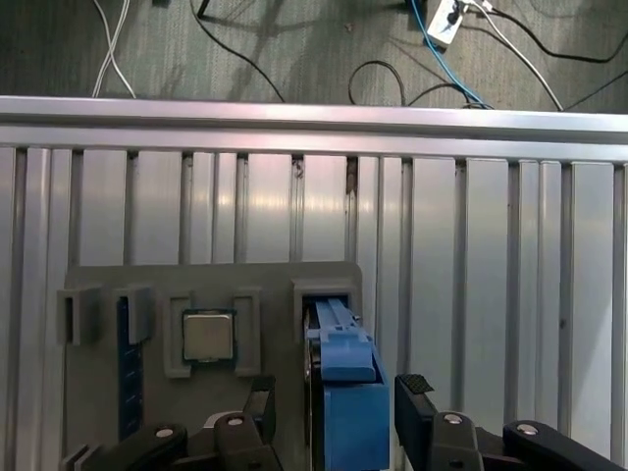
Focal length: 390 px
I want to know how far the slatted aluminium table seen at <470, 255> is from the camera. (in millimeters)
286 millimeters
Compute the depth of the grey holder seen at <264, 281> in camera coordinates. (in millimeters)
270 millimeters
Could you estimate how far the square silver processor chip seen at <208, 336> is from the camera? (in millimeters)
258 millimeters
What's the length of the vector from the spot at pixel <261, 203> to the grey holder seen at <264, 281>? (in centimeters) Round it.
6 centimeters
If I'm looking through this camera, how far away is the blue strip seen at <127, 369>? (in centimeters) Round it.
25 centimeters
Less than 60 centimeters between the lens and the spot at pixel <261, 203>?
yes
